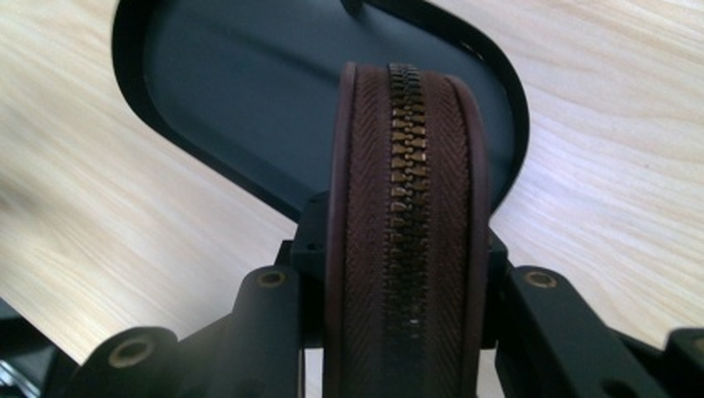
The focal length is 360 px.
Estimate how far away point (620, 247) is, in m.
0.209
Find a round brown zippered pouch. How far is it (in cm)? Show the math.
Location: (409, 188)
Opposite edges: (329, 229), (487, 235)
Size in the image = sqrt((487 - 329)^2 + (235 - 229)^2) = 158 px
Actual size ≈ 2.9 cm
Depth = focal length * actual size / size in the image = 360 * 2.9 / 158 = 6.6 cm
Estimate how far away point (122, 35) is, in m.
0.262
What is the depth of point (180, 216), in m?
0.275
